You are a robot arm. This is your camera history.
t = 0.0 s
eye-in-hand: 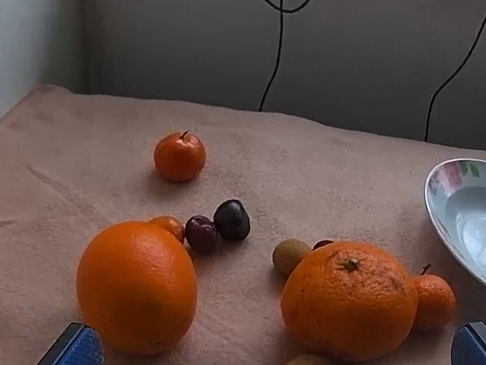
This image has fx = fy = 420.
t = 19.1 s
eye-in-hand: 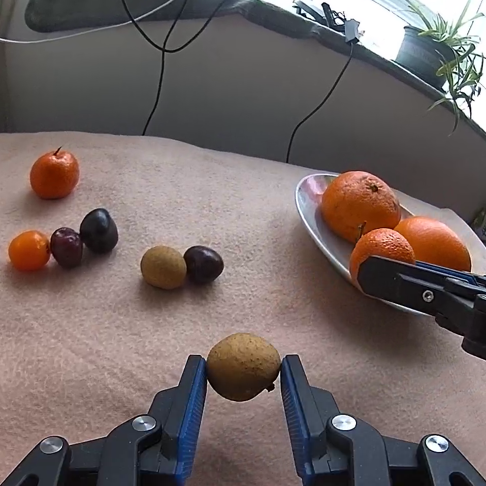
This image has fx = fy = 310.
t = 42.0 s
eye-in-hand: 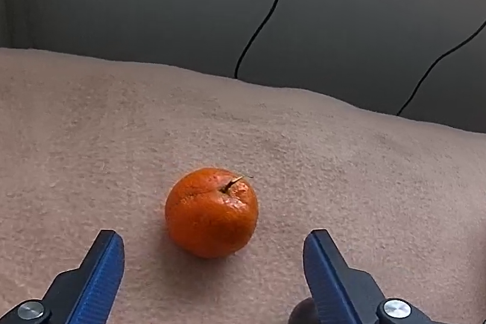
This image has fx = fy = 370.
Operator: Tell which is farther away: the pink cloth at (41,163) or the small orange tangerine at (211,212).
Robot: pink cloth
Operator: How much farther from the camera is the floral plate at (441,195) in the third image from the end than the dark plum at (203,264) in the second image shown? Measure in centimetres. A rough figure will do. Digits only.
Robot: 14
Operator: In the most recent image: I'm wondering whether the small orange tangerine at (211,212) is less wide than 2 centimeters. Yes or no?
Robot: No.
